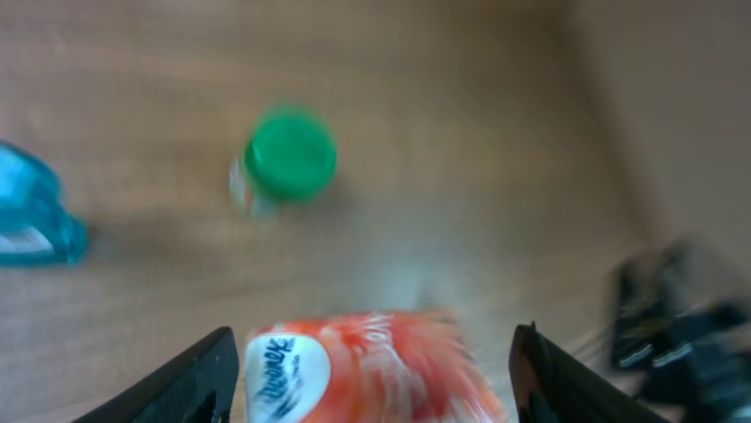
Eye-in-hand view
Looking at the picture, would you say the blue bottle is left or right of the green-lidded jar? Left.
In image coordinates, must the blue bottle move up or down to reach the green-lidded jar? Up.
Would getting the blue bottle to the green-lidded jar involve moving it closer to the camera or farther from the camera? Farther.
